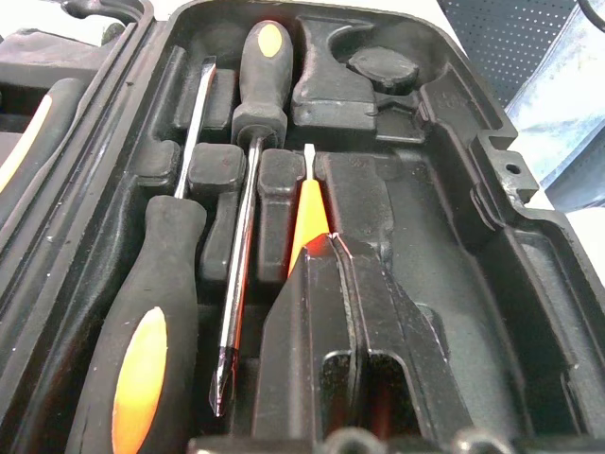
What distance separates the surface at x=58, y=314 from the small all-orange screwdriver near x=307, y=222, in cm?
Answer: 7 cm
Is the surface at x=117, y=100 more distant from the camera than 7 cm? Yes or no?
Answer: Yes
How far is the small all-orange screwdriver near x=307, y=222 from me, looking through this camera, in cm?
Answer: 11 cm
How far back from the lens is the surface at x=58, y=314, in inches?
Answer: 3 in
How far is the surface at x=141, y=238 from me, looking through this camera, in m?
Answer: 0.11 m
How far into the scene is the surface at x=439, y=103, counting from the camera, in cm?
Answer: 16 cm
